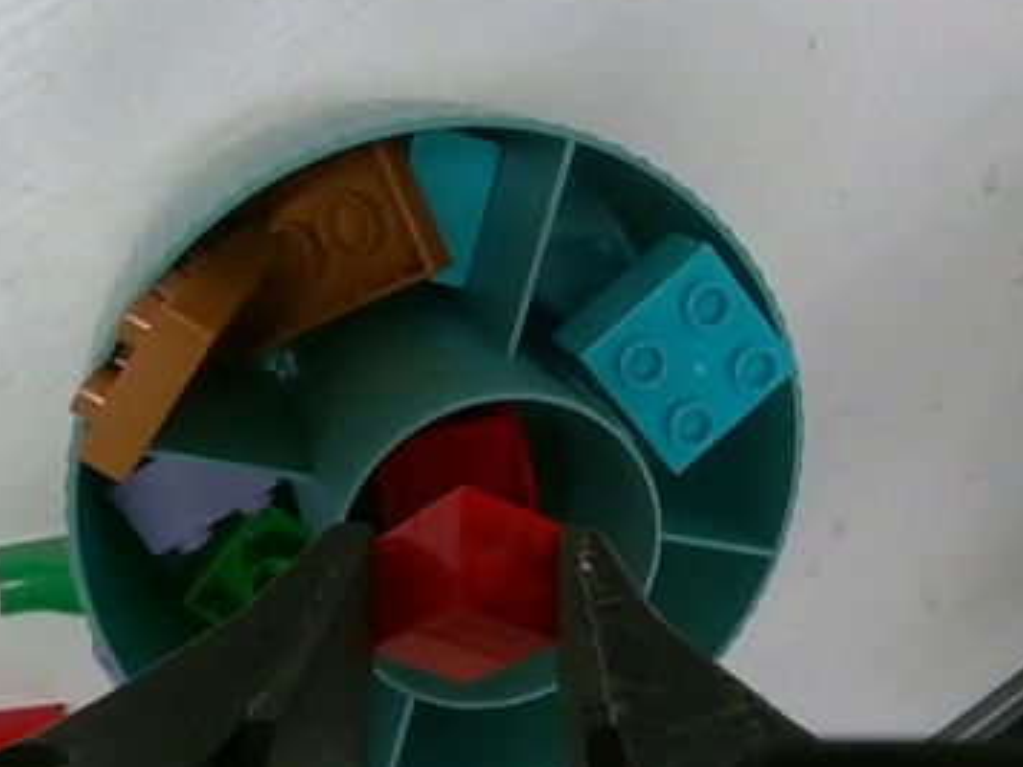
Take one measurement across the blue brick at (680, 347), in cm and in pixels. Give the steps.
Actual span ~ 3.6 cm
Edges: (620, 279), (743, 419)
Apparent span = sqrt((743 - 620)**2 + (419 - 279)**2) = 186 px
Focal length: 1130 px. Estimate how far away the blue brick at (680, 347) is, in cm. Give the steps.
Distance = focal length * actual span / apparent span = 1130 * 3.6 / 186 = 21.9 cm
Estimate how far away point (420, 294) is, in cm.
25.2
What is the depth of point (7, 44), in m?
0.257
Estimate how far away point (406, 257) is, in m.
0.230
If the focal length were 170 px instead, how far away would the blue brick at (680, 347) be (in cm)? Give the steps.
Distance = focal length * actual span / apparent span = 170 * 3.6 / 186 = 3.3 cm
